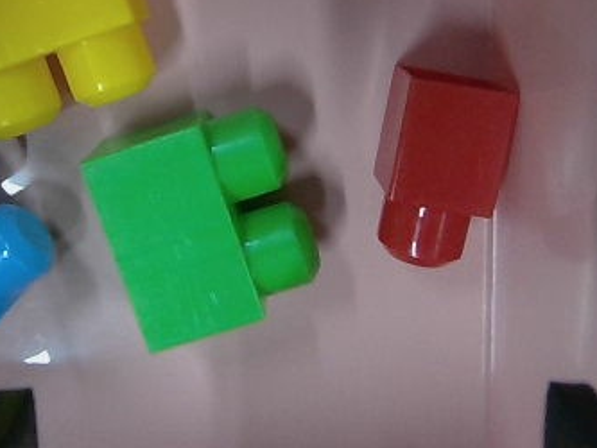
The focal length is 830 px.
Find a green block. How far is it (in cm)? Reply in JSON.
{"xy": [203, 257], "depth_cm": 24.9}
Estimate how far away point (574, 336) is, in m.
0.207
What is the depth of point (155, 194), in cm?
24.6
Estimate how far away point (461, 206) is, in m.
0.242
